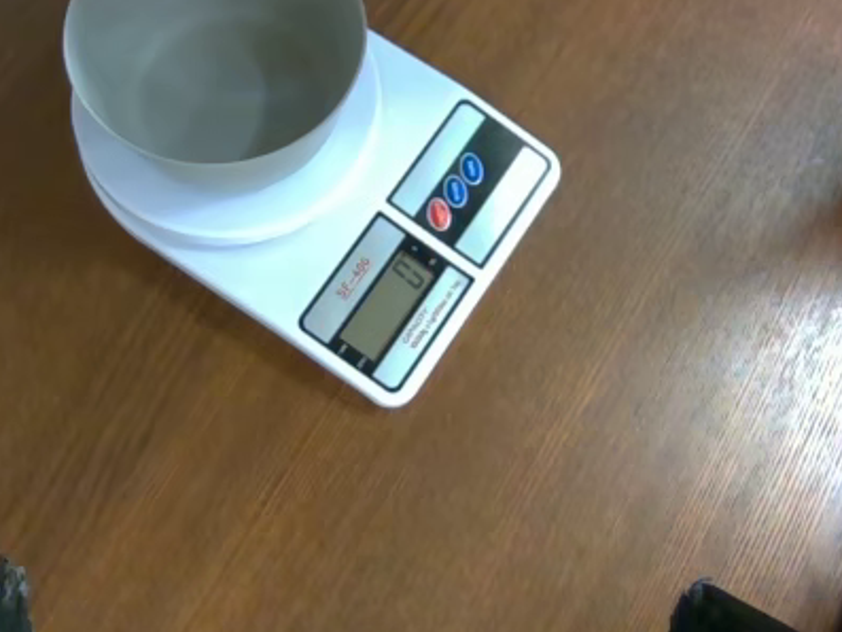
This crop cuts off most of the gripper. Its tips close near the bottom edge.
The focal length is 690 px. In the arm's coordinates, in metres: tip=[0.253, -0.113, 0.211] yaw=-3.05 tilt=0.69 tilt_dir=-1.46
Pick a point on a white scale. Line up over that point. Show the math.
White scale: at (355, 253)
Spot straight below the gripper: (364, 560)
Gap right in the picture: about -0.004 m
Gap up in the picture: about 0.138 m
Picture right, in the arm's axes = (cos(yaw), sin(yaw)) = (cos(-3.05), sin(-3.05)) = (-0.996, -0.091)
Picture up, in the arm's axes = (-sin(yaw), cos(yaw)) = (0.091, -0.996)
Move = gap right * picture right + gap up * picture up = -0.004 * (-0.996, -0.091) + 0.138 * (0.091, -0.996) = (0.017, -0.137) m
Goal = tip + move = (0.253, -0.113) + (0.017, -0.137) = (0.270, -0.250) m
Distance to move = sqrt(0.017^2 + (-0.137)^2) = 0.138 m
Lined up already (within 0.02 m)? 0.138 >= 0.02, so no
